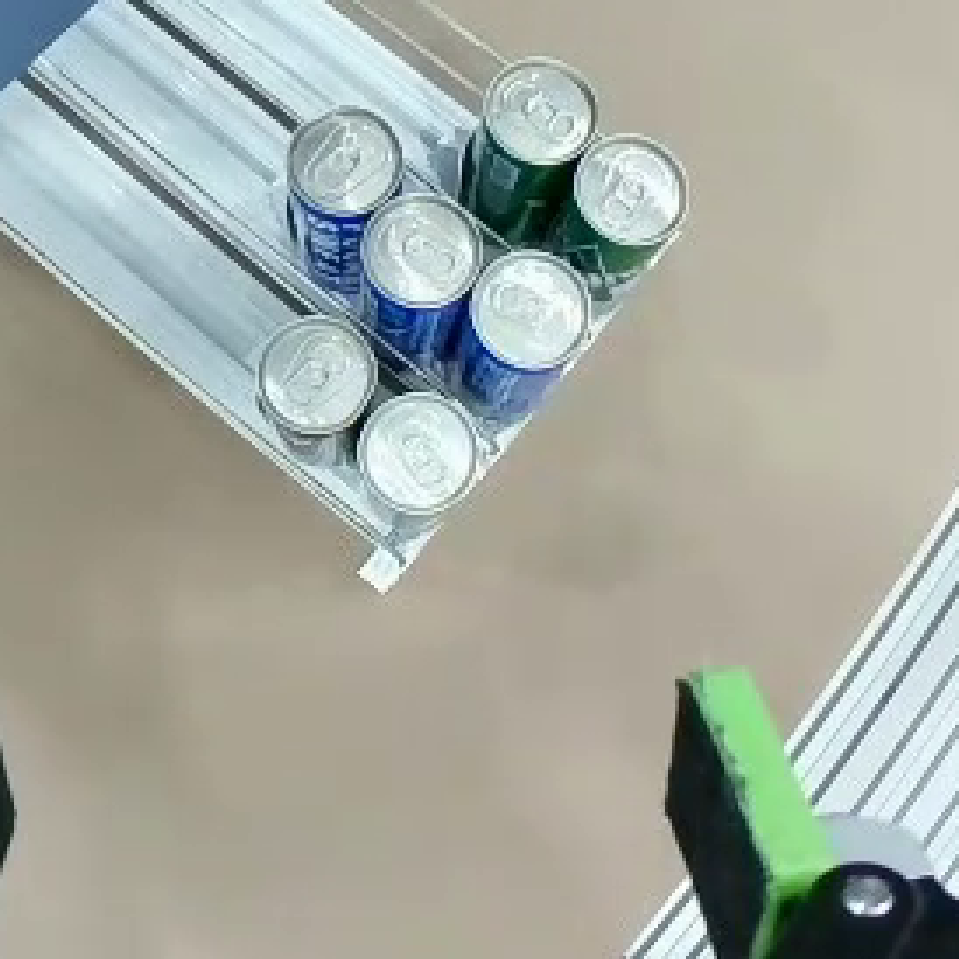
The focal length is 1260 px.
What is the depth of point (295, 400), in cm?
53.5
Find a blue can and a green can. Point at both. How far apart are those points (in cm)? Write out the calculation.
Blue can: at (425, 246), depth ≈ 53.2 cm
Green can: at (540, 110), depth ≈ 54.9 cm
Difference in the image plane ≈ 8.1 cm
Depth difference = 54.9 - 53.2 = 1.7 cm
Straight-line distance = √(difference in the image plane² + depth difference²) = √(8.1² + 1.7²) = 8.3 cm
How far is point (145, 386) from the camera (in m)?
0.662
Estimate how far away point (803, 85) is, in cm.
70.6
